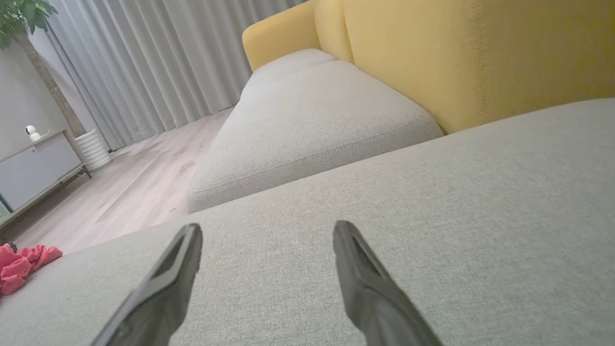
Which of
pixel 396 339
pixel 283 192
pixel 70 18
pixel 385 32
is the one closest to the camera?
pixel 396 339

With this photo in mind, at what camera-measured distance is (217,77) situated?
3.72 metres

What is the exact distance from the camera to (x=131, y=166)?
274.2 centimetres

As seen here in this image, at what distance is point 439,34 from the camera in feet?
2.08

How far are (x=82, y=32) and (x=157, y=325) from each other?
14.571 ft

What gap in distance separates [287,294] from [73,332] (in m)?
0.23

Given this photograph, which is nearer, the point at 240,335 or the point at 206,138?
the point at 240,335

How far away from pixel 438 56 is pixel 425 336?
681mm

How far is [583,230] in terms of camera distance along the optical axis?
243 mm

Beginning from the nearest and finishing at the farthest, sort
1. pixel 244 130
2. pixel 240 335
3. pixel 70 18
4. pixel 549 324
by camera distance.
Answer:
pixel 549 324 < pixel 240 335 < pixel 244 130 < pixel 70 18

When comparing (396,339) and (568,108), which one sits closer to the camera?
(396,339)

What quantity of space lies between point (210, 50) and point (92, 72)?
1405mm

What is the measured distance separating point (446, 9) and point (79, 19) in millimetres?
4118

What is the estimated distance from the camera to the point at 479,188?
319 mm

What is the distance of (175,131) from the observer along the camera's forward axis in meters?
3.66

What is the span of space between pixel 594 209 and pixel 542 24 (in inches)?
15.81

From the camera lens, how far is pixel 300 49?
2.81 meters

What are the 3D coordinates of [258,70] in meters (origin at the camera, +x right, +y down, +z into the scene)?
(-0.399, -0.825, 2.695)

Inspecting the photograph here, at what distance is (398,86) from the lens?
944mm

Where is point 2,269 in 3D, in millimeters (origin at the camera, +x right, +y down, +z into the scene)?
(-476, 148, 435)

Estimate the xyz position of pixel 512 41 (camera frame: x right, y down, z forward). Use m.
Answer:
(0.309, -0.198, 0.554)

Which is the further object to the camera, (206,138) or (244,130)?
(206,138)

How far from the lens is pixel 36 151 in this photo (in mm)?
2328
